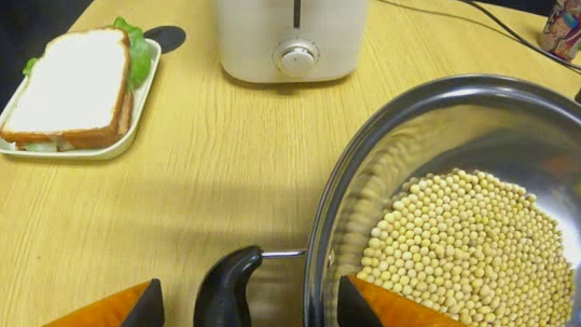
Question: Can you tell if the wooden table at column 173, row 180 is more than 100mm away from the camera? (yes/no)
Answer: Yes

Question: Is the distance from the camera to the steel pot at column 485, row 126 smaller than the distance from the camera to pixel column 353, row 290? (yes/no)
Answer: No

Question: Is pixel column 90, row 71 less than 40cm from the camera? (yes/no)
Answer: Yes

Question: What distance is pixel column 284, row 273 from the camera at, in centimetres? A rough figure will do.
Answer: 19cm

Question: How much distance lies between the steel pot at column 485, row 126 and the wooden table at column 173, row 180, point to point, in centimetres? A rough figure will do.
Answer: 21cm

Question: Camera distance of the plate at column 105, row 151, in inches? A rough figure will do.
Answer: 8in

